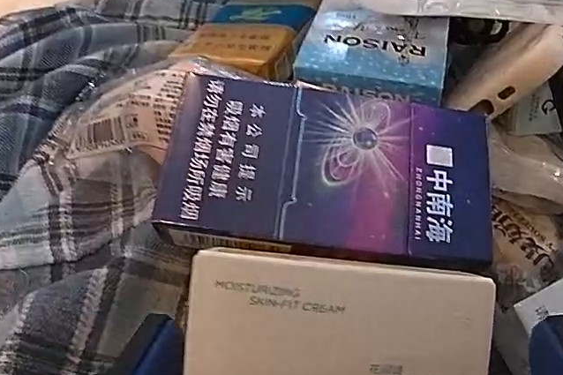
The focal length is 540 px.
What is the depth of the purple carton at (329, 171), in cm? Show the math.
Physical size ≈ 9.3 cm
Endpoints: (166, 158), (489, 185)
Size in pixels = √((489 − 166)² + (185 − 158)²) = 324 px
Depth = focal length × physical size ÷ size in pixels = 540 × 9.3 ÷ 324 = 15.5 cm
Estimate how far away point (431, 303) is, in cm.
9.9
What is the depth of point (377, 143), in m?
0.16
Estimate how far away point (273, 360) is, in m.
0.09
